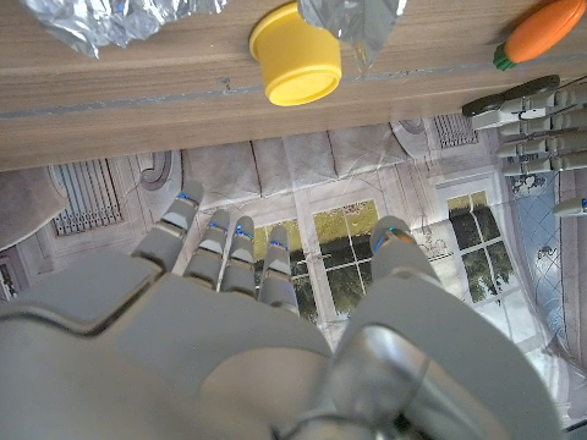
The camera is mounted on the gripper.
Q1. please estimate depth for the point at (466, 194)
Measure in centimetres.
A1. 76.8 cm.

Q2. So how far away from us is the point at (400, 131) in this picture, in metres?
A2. 0.726 m.

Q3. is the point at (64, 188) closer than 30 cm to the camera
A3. No.

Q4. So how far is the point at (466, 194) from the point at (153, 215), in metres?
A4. 0.776 m.

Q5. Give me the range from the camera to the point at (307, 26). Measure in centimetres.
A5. 21.6 cm.

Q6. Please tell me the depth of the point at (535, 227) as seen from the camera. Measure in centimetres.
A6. 87.3 cm.

